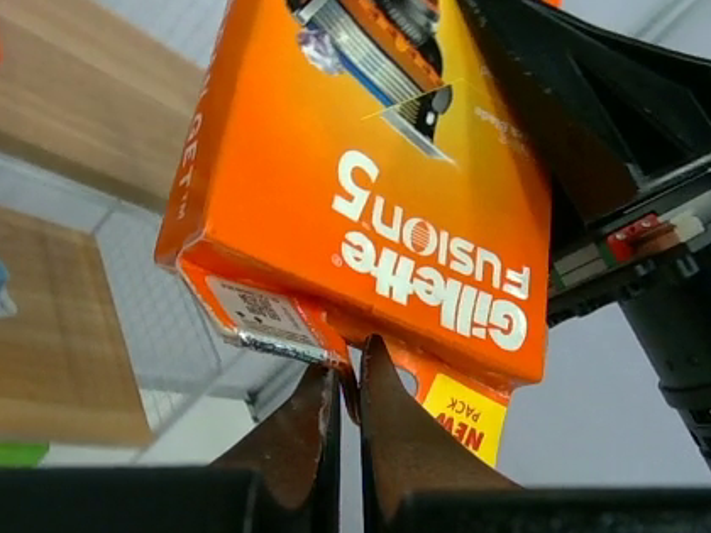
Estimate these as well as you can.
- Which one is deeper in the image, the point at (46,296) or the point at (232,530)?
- the point at (46,296)
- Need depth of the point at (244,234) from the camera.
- about 123 mm
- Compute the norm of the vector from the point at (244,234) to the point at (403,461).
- about 59 mm
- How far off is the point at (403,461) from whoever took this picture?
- about 80 mm
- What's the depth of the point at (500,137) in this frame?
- about 173 mm
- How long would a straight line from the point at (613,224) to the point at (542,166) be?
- about 24 mm
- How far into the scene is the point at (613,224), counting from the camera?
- about 173 mm
